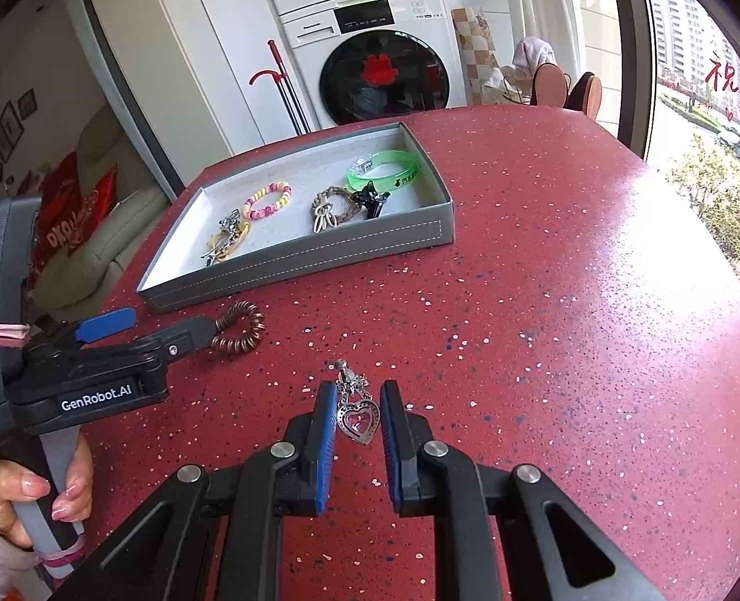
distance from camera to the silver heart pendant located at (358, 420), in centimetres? Close to 11.9 cm.
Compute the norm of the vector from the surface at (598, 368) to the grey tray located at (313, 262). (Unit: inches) 8.1 in or so.
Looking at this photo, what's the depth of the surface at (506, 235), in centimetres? It's about 22.0 cm away.
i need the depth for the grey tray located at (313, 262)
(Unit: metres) Roughly 0.229 m.
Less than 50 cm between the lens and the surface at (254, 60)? Nope.
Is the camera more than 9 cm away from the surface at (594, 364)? Yep.
